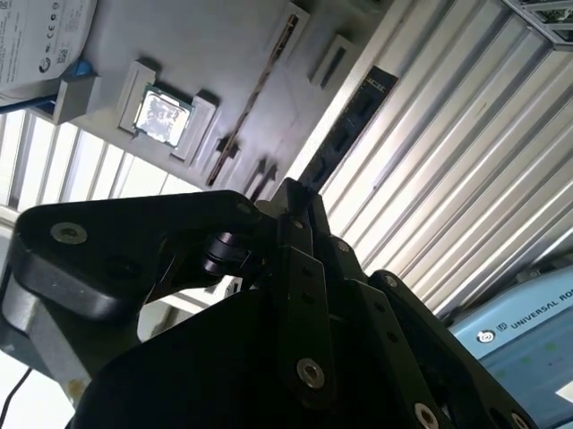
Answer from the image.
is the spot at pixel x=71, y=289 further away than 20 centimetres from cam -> No
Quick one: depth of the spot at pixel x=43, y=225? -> 7.1 centimetres
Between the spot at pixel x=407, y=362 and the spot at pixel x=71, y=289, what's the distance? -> 6.9 centimetres
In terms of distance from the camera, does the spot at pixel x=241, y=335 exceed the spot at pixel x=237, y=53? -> No
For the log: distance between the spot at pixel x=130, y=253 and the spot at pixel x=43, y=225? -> 1.7 centimetres
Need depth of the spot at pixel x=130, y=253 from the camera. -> 7.6 centimetres
